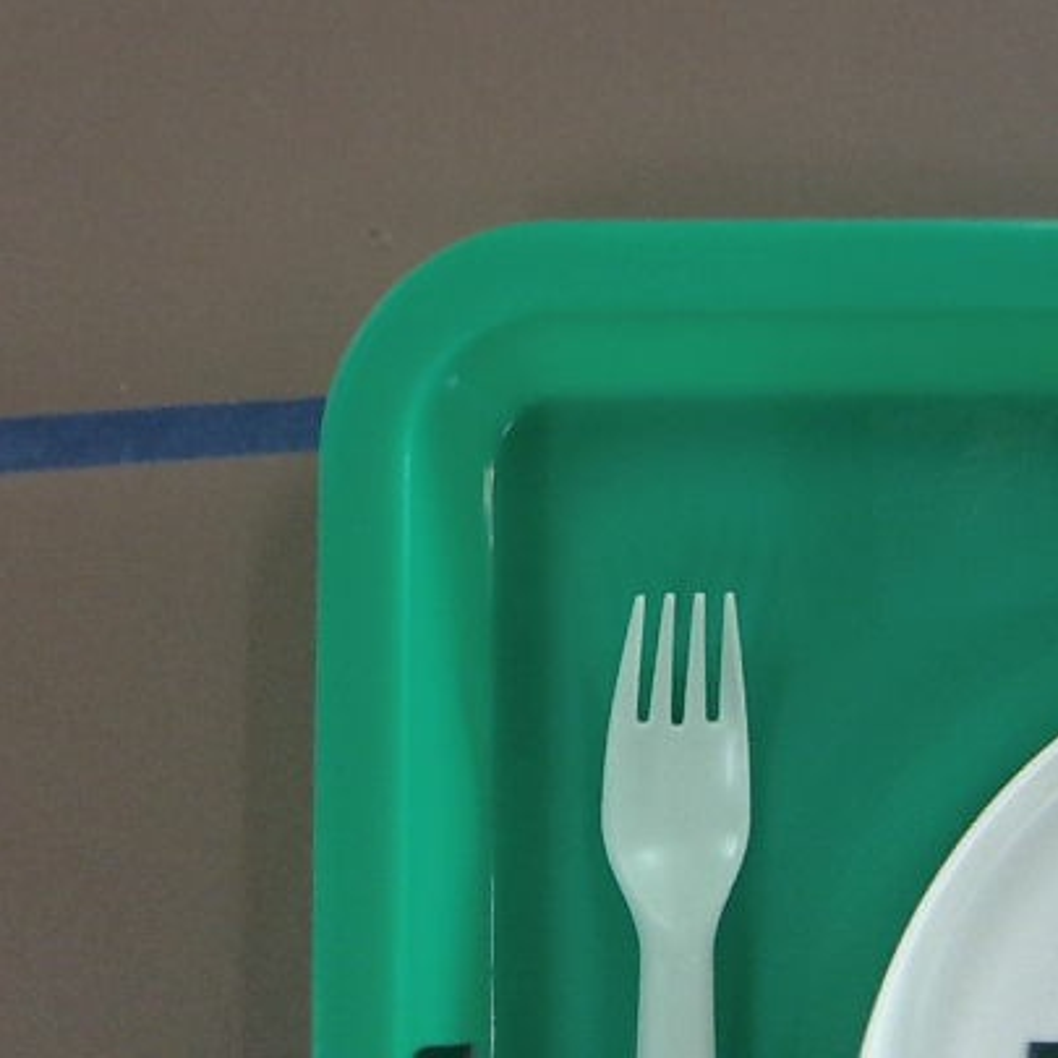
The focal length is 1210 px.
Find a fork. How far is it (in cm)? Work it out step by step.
Location: (677, 769)
Opposite edges: (602, 825), (748, 825)
Size in pixels = 748 - 602 = 146 px
Real size: about 2.5 cm
Distance from the camera = focal length * real size / size in pixels = 1210 * 2.5 / 146 = 20.7 cm
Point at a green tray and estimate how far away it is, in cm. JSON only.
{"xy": [991, 468], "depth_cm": 22.4}
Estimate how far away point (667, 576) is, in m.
0.22
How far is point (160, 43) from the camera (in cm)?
22.7
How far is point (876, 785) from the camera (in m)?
0.22
